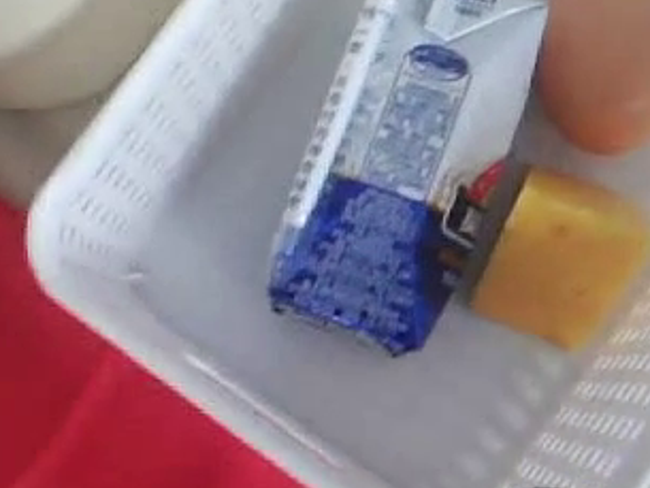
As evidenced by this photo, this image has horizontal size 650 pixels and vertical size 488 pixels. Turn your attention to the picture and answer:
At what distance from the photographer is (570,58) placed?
0.997ft

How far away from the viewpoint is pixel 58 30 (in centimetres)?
26.9

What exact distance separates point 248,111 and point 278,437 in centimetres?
12.1

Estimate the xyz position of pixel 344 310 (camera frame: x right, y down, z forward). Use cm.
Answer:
(0.5, 1.7, 27.4)

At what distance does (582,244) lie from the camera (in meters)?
0.272

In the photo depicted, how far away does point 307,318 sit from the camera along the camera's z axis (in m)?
0.285

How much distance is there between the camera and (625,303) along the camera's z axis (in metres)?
0.319

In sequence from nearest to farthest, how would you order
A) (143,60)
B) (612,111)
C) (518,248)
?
(143,60) < (518,248) < (612,111)

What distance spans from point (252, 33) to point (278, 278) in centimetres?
7.0

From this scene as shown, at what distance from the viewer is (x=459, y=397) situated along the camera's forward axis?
316mm

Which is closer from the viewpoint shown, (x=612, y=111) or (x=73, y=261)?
(x=73, y=261)

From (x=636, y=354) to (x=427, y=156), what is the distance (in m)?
0.075

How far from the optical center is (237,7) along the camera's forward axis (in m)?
0.268

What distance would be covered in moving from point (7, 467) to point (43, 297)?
2.08 inches

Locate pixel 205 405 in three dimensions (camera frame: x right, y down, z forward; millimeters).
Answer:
(-27, 36, 234)

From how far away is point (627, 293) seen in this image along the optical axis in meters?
0.320

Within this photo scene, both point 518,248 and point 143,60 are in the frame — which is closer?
point 143,60

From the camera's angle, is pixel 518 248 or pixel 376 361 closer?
pixel 518 248

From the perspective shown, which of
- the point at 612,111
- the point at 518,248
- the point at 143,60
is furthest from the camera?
the point at 612,111

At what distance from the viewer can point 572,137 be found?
0.316m

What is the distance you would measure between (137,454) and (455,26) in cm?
15.2

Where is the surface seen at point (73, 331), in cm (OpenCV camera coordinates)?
(-7.6, 2.7, 31.3)
